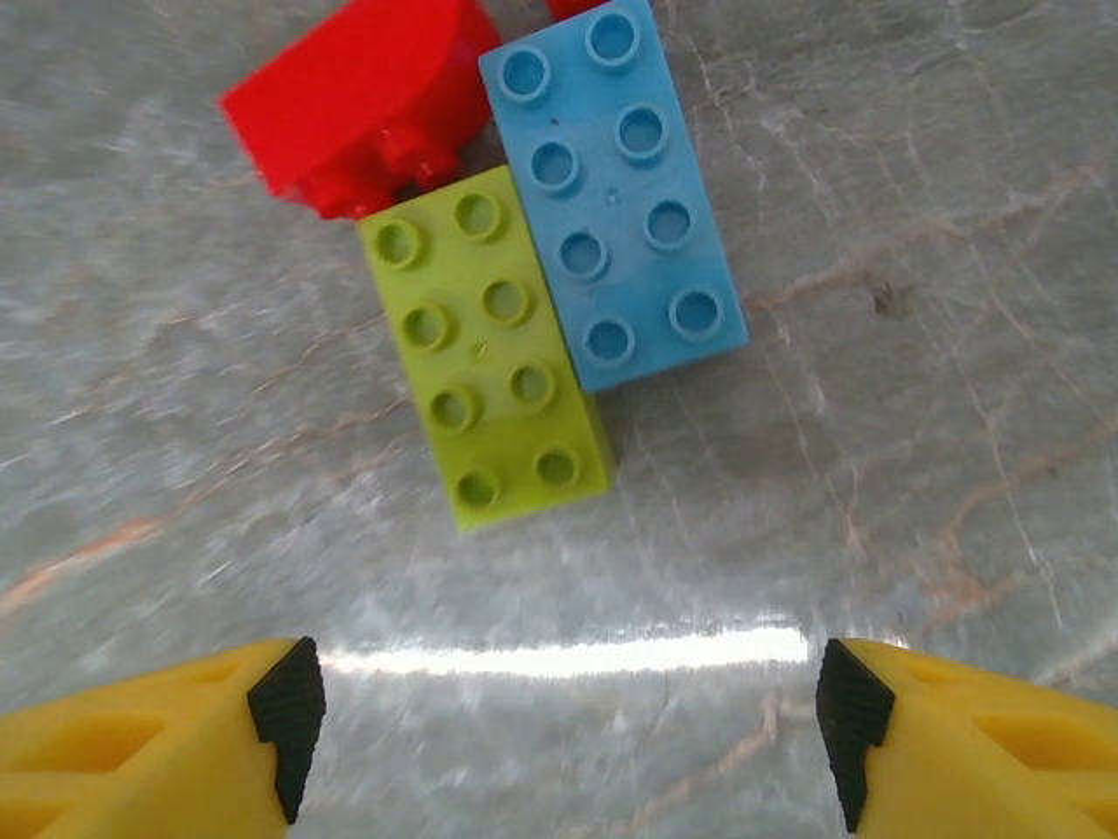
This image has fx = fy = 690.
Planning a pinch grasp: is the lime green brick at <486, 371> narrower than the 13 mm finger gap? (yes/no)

no

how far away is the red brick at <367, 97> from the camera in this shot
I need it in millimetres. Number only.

114

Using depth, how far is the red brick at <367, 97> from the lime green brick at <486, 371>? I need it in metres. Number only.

0.051

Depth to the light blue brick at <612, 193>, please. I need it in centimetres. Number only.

12.1

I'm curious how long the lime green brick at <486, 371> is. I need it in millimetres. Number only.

62

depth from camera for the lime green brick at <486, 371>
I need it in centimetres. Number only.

12.9

